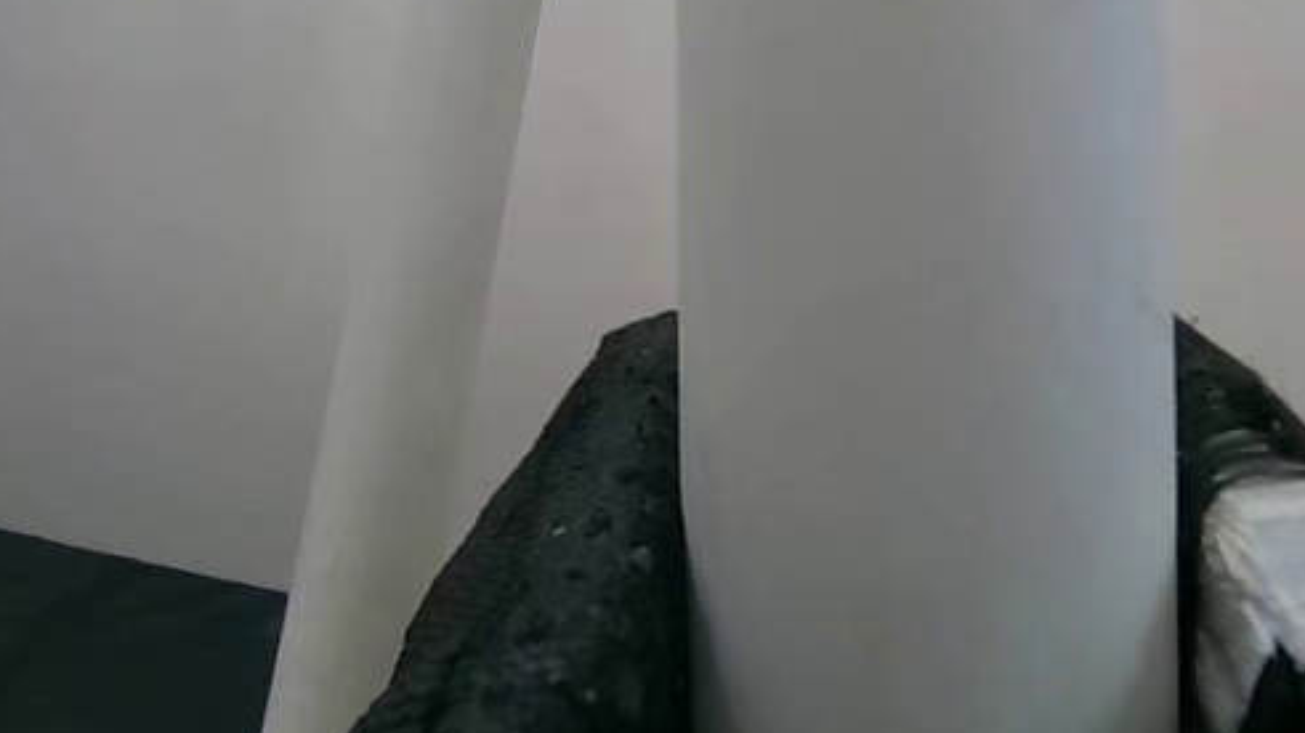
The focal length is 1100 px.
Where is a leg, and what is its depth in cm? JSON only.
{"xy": [923, 264], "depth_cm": 5.9}
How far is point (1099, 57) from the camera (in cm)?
6.1
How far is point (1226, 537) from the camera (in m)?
0.063
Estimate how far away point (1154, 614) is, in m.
0.065
